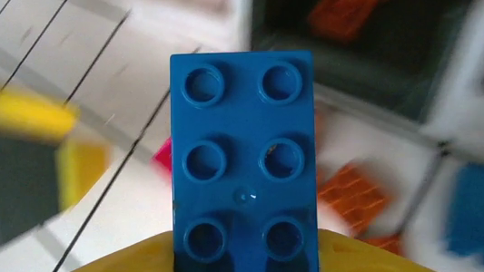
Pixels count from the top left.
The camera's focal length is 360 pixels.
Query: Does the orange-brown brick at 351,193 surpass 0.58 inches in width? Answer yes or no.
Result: Yes
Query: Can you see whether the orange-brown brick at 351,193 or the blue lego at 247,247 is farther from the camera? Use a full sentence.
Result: Comparing how far the orange-brown brick at 351,193 and the blue lego at 247,247 are from the camera, the farther is the orange-brown brick.
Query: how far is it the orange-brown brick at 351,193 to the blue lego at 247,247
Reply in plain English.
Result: Straight-line distance, the orange-brown brick at 351,193 to the blue lego at 247,247: 0.139 metres.
